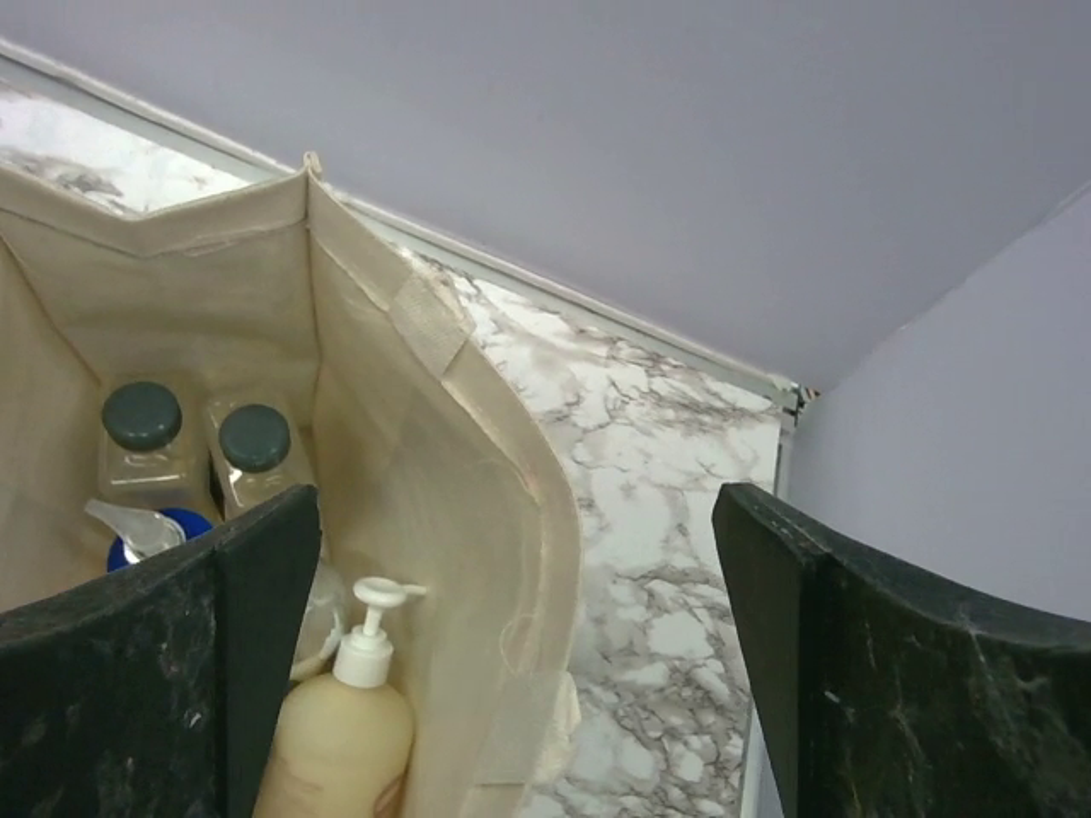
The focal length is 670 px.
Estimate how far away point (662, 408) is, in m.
0.667
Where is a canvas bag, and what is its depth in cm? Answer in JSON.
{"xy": [256, 285], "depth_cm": 32.9}
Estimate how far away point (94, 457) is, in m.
0.389
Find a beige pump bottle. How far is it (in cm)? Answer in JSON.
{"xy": [343, 740], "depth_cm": 36.0}
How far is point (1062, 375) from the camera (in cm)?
44.0
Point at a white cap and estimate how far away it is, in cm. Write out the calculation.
Location: (362, 665)
Endpoints: (364, 687), (391, 580)
Apparent span = √((391 - 364)² + (687 - 580)²) = 110 px
True span ≈ 6.1 cm
Depth = focal length × true span / apparent span = 670 × 6.1 / 110 = 37.2 cm
